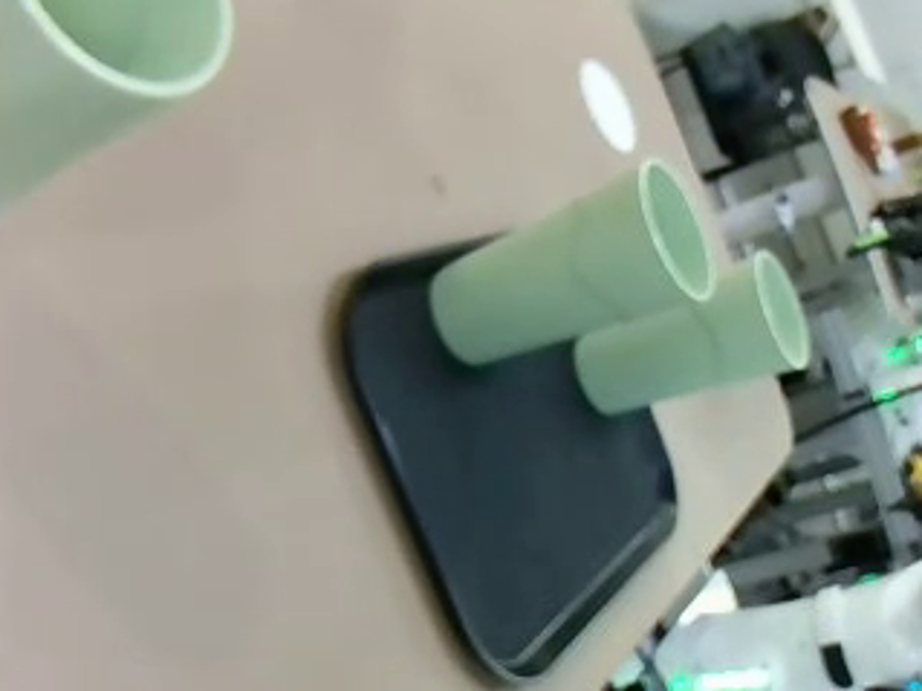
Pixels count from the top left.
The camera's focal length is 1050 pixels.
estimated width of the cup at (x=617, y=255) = 6.8 cm
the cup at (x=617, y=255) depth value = 56.5 cm
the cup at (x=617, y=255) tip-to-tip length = 17.3 cm
